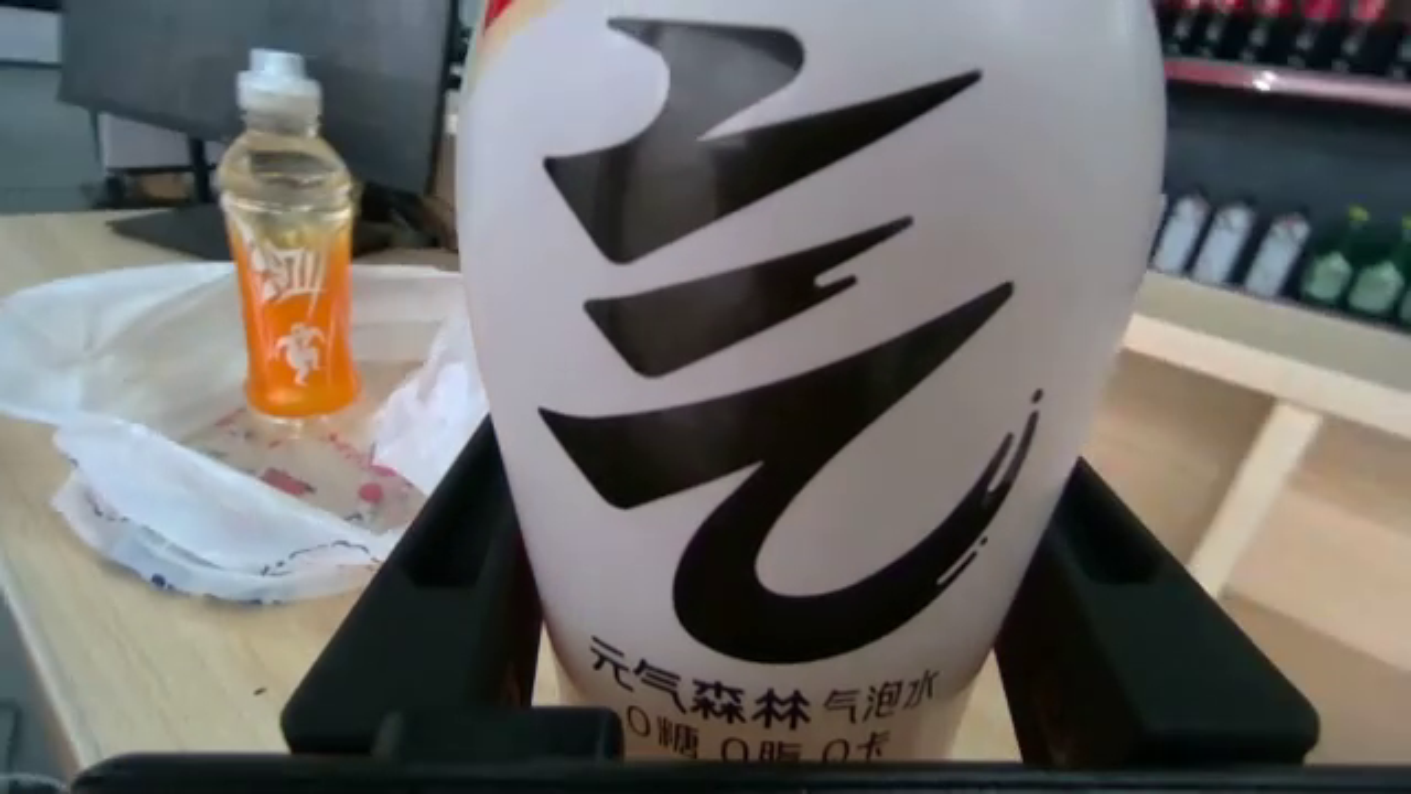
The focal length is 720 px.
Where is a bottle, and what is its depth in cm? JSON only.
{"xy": [287, 179], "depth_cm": 39.7}
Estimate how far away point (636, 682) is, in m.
0.081
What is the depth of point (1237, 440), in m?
0.407
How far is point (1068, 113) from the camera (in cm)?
5.4
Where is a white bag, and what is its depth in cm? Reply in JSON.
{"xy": [124, 338], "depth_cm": 44.8}
